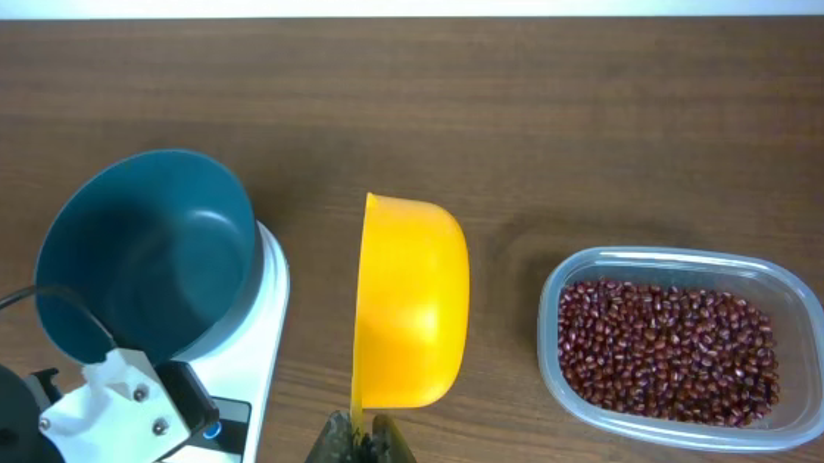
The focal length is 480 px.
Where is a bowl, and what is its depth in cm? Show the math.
Pixel: (752, 278)
Opposite edges: (681, 446), (698, 252)
Size in the image = √((698 − 681)² + (446 − 252)²) = 195 px
True size ≈ 12.3 cm
Distance = focal length × true size / size in the image = 480 × 12.3 / 195 = 30.3 cm
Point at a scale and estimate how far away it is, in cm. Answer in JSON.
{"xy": [233, 368], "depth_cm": 37.9}
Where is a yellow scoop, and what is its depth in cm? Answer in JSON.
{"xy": [412, 294], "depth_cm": 10.1}
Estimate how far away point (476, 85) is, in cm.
47.9
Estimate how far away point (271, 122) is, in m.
0.498
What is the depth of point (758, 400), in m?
0.301
